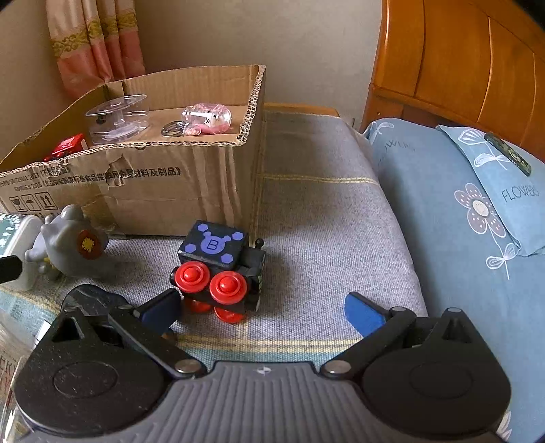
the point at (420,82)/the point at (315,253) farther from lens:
the point at (420,82)
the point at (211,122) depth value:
242 mm
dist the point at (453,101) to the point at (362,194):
640 mm
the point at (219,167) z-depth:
132 mm
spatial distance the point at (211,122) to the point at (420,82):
622 mm
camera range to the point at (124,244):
178 mm
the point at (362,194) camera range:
221 mm
